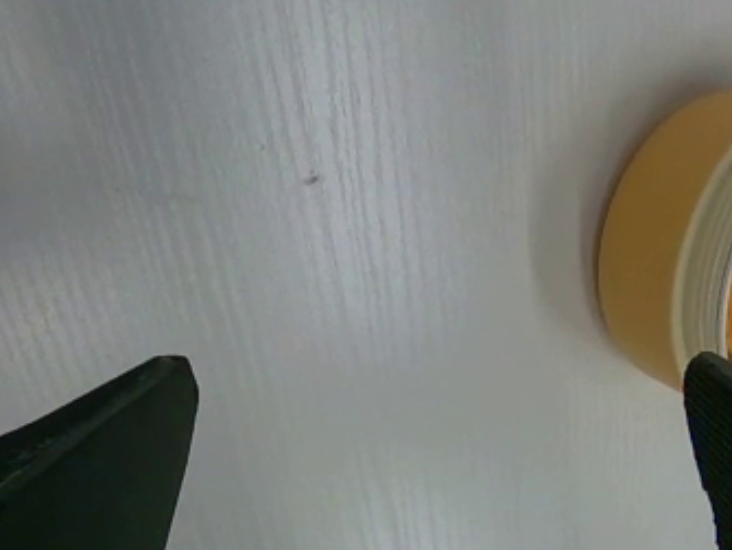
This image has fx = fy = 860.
point (580,339)-point (154,5) closer to camera: point (154,5)
point (324,383) camera depth (inches): 10.1
further back: point (68,225) or point (654,103): point (654,103)
sensor-to-point (291,173) distance (inches): 9.1
point (390,457) camera range (inches): 10.9
true distance point (390,457) to point (68,225) (inches): 5.0
